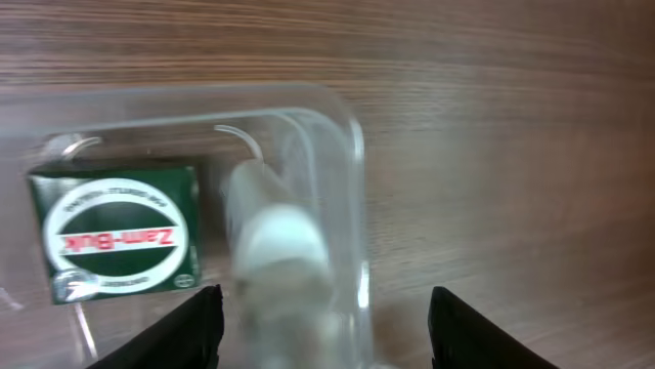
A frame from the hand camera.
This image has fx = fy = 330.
Of the two, point x=378, y=169 and point x=167, y=90, the one nearest the camera is point x=167, y=90.
Of the two, point x=629, y=58 and point x=80, y=213, the one nearest the camera is point x=80, y=213.
Of the two, point x=353, y=73 and point x=351, y=242, the one nearest the camera is point x=353, y=73.
Point x=167, y=90 and point x=351, y=242 sit about 5.8 in from each other.
The distance from point x=378, y=169 to point x=80, y=213 is 6.5 in.
The distance of point x=353, y=73 from point x=531, y=134 is about 6.7 in.
Point x=531, y=134 has a depth from the camera of 10.8 in.
